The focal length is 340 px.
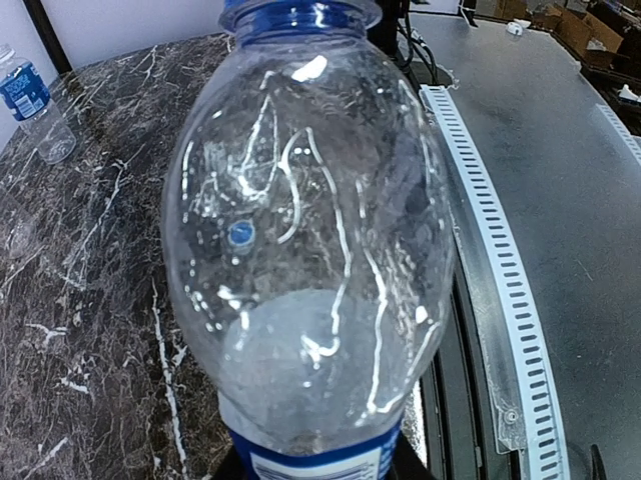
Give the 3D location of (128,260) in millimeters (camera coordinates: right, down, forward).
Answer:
(-193, 21, 327)

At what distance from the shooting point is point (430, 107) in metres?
0.431

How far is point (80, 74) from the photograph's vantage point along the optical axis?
1.958 ft

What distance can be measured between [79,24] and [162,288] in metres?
0.772

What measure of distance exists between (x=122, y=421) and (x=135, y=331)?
3.39 inches

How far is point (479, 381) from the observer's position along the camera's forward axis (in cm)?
24.7

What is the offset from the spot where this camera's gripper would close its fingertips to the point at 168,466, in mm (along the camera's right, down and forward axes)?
(-119, 130, 129)

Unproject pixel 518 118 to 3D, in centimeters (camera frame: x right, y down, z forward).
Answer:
(30.2, -17.9, 42.1)

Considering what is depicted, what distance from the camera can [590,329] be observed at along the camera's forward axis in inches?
10.11

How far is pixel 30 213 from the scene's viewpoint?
37.8cm

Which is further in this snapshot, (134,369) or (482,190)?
(482,190)

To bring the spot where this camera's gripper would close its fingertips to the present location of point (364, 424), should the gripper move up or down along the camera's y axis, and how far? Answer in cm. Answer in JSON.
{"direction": "up", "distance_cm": 2.4}

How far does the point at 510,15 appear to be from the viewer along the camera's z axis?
212.3cm

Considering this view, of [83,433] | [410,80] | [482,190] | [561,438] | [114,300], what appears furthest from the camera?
[410,80]

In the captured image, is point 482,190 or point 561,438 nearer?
point 561,438

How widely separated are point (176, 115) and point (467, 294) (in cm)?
44.4

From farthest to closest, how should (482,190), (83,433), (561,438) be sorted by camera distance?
(482,190)
(83,433)
(561,438)

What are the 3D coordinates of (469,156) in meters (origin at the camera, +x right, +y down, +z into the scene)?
(0.190, -0.102, 0.380)

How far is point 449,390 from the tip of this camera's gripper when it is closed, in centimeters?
20.0

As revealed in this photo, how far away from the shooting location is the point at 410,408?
241 mm

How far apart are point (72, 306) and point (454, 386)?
0.378 metres

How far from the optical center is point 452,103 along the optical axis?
0.438m

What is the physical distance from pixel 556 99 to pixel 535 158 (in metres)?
0.201

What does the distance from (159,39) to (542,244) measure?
862 mm

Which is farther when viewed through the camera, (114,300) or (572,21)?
(572,21)

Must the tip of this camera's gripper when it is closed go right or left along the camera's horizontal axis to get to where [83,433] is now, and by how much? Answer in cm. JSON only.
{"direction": "left", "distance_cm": 21.1}

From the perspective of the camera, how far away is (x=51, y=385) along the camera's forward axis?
25.4cm
